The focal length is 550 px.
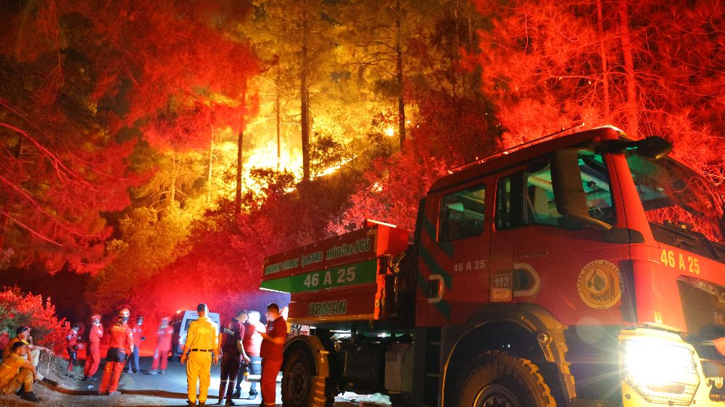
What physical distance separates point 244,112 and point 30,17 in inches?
741

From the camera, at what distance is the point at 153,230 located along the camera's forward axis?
123ft

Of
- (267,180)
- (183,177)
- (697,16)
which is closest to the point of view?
(697,16)

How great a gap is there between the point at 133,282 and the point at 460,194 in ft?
117

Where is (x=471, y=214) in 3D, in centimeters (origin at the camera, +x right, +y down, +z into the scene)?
(109, 11, 545)

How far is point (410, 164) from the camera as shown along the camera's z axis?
19469 millimetres

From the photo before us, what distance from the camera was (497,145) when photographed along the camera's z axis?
17.5 m

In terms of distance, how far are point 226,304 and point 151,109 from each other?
12.5m

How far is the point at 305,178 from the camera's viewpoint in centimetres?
2677

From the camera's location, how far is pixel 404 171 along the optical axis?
19.7m

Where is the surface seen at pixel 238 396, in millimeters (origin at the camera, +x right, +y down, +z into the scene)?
(-2355, 3681, 10438)

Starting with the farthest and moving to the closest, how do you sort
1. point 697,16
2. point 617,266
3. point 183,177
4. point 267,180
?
point 183,177, point 267,180, point 697,16, point 617,266

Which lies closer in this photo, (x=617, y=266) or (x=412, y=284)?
(x=617, y=266)

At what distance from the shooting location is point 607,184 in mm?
4406

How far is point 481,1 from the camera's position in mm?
16031

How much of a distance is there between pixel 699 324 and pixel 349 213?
60.0ft

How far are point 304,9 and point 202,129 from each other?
8852 millimetres

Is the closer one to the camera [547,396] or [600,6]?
[547,396]

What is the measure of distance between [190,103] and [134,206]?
1685 centimetres

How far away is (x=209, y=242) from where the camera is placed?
101ft

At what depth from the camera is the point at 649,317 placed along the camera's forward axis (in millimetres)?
3797

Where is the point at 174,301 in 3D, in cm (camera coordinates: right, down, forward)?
(-1201, 627, 3497)

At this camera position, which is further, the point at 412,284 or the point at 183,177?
the point at 183,177
